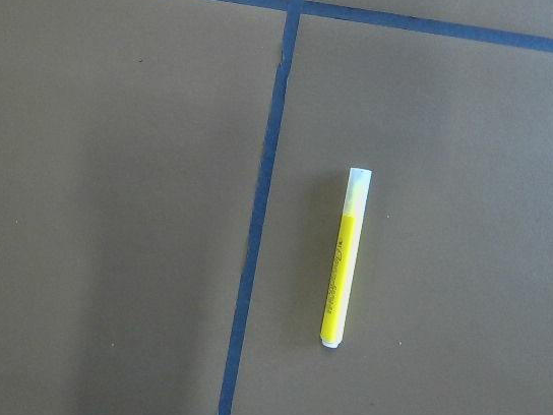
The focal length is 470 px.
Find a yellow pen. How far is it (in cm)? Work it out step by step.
Pixel: (360, 177)
Edges: (329, 347), (361, 169)
Apparent span = sqrt((361 - 329)^2 + (347 - 169)^2) = 181 px
Real span: about 13.3 cm
Distance = focal length * real span / apparent span = 470 * 13.3 / 181 = 34.5 cm
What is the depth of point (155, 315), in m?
0.361
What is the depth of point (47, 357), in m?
0.364
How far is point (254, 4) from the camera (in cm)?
35.7
